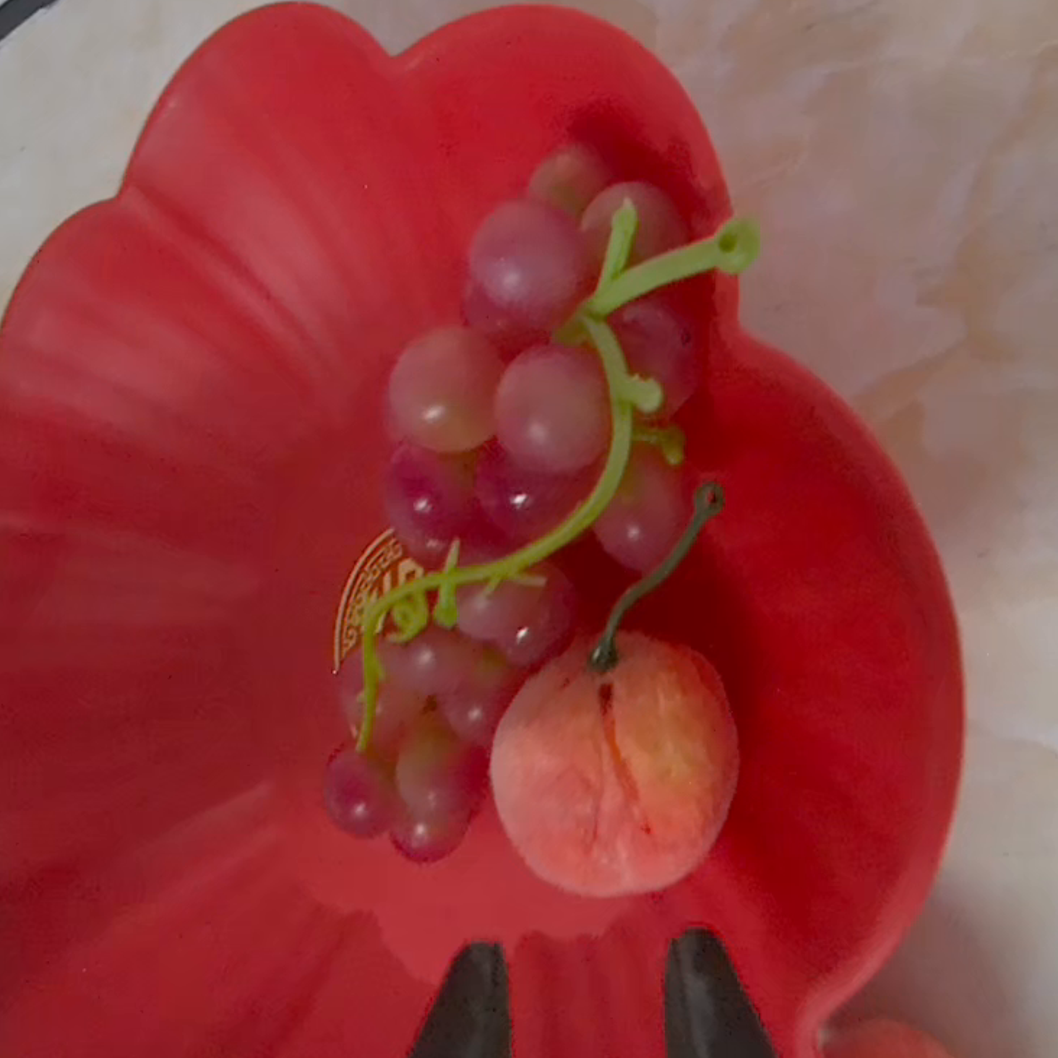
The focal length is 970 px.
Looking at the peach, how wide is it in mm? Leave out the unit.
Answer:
41
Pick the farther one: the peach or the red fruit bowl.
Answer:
red fruit bowl
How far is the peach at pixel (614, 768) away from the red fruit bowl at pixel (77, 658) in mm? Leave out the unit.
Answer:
182
